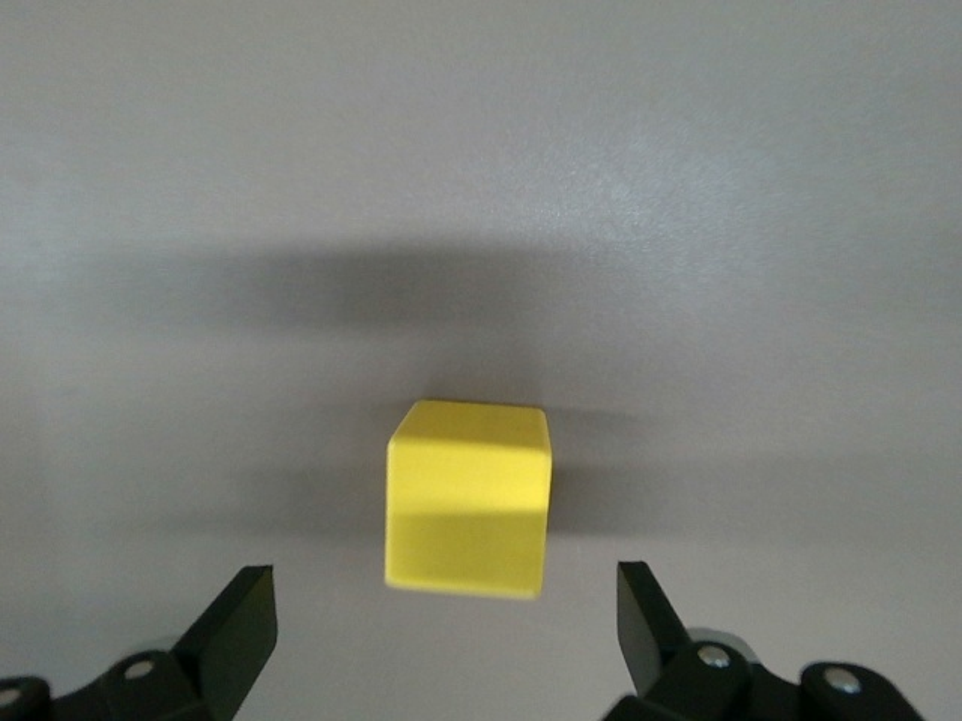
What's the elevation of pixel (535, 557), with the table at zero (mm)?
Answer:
Its height is 43 mm.
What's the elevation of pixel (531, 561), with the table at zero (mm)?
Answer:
It's 43 mm up.
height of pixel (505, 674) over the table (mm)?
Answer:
It's 0 mm up.
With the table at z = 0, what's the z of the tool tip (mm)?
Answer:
The drop is 60 mm.
